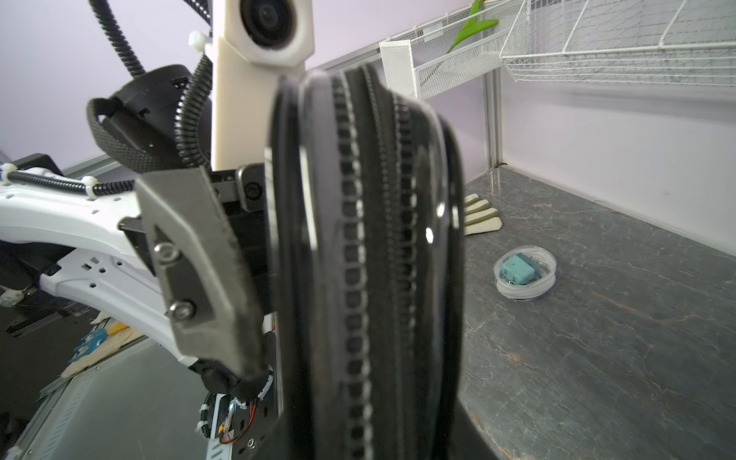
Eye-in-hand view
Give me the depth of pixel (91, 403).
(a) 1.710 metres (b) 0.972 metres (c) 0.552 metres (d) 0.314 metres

c

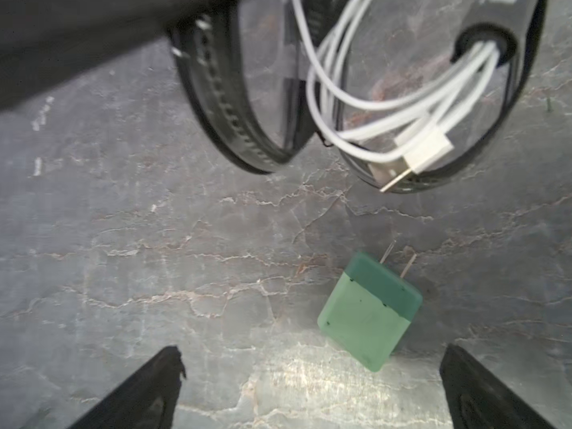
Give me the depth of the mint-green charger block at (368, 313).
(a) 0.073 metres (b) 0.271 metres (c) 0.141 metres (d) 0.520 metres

c

